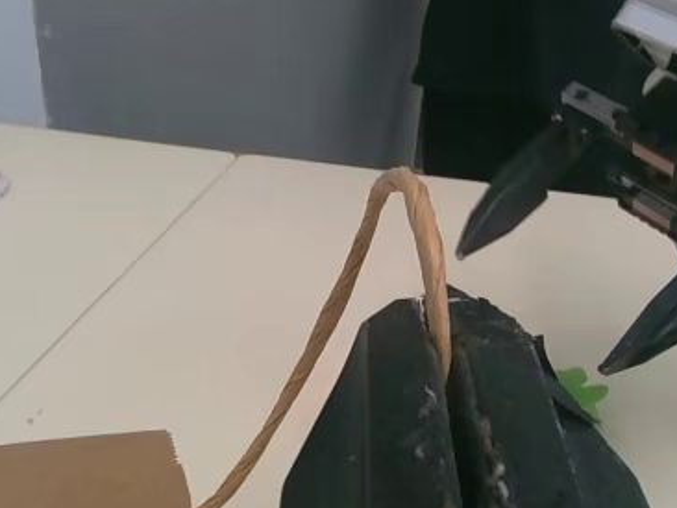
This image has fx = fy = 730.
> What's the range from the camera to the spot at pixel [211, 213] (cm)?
58.8 cm
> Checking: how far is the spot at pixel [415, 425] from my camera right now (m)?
0.065 m
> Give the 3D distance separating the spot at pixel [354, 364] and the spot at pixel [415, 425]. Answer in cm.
1.2 cm
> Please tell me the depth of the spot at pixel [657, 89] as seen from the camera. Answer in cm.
26.2 cm
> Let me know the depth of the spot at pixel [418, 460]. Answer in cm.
6.2 cm
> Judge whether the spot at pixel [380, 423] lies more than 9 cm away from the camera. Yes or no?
no
